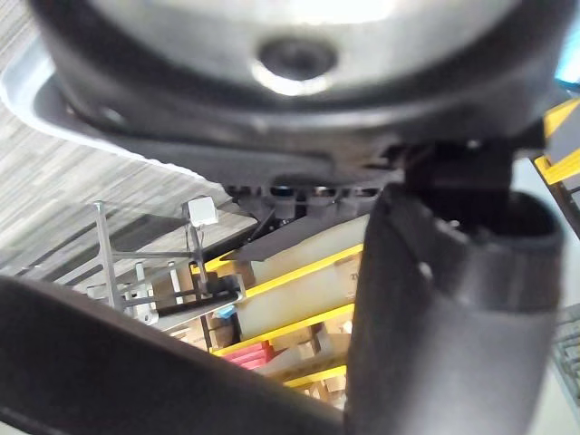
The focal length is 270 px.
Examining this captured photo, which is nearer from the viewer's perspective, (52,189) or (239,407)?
(239,407)

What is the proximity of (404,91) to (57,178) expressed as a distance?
5.222ft

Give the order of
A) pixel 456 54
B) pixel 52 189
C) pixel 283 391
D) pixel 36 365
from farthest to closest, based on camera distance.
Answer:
1. pixel 52 189
2. pixel 283 391
3. pixel 36 365
4. pixel 456 54

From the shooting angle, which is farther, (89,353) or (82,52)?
(89,353)

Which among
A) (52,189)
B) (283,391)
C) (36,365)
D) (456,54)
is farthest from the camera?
(52,189)

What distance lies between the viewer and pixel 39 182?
1172 mm

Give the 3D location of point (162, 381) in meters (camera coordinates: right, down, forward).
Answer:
(-0.044, 0.047, 0.086)

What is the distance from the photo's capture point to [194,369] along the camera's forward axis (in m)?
0.09

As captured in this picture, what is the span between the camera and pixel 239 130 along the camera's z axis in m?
0.05

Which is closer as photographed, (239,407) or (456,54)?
(456,54)

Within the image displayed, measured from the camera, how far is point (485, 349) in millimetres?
44

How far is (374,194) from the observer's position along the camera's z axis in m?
0.09

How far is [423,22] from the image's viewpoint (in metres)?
0.04

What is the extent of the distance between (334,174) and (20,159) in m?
1.52

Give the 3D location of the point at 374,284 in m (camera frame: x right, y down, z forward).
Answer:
(0.015, 0.010, 0.054)

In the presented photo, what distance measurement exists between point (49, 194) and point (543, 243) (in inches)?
67.29

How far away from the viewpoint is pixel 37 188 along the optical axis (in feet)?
3.93

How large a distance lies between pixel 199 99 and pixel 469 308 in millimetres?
54

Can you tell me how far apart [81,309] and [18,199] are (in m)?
1.68

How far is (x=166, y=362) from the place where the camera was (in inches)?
3.55

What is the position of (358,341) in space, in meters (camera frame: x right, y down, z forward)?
(0.013, 0.024, 0.062)

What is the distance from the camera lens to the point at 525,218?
0.04 meters

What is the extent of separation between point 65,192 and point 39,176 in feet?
0.41
